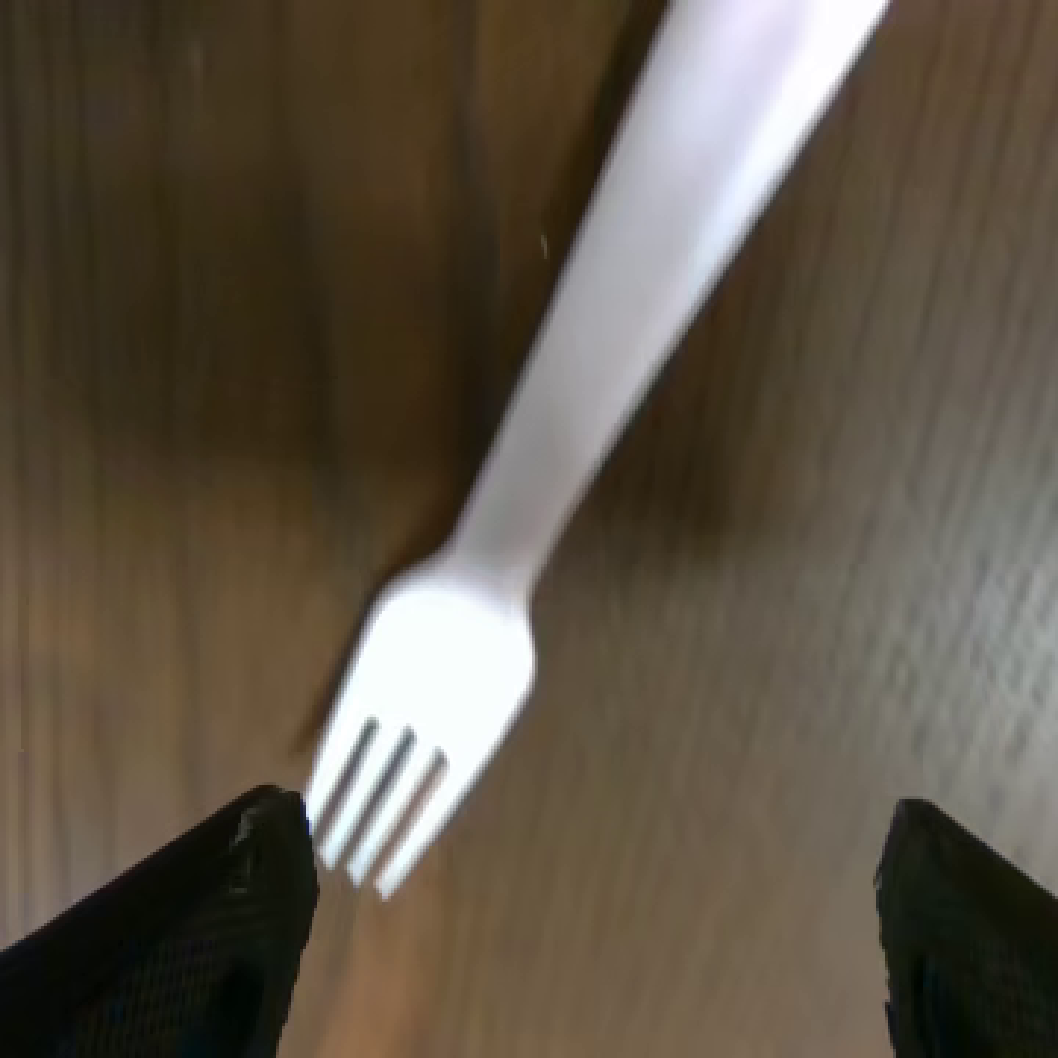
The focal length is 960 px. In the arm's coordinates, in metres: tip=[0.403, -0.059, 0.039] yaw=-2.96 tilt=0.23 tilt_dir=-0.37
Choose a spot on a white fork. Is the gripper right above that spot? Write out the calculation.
White fork: pixel (753, 57)
Where the gripper would land: (653, 655)
Gap right in the picture ≈ 0.011 m
Gap up in the picture ≈ 0.080 m
Picture right, in the arm's axes = (cos(yaw), sin(yaw)) = (cos(-2.96), sin(-2.96)) = (-0.984, -0.181)
Picture up, in the arm's axes = (-sin(yaw), cos(yaw)) = (0.181, -0.984)
Move = gap right × picture right + gap up × picture up = 0.011 × (-0.984, -0.181) + 0.080 × (0.181, -0.984) = (0.004, -0.081) m
Target = tip + move = (0.403, -0.059) + (0.004, -0.081) = (0.407, -0.140) m
Distance to move = √(0.004² + (-0.081)²) = 0.081 m
Lined up (within 0.02 m)? 0.081 ≥ 0.02, so no
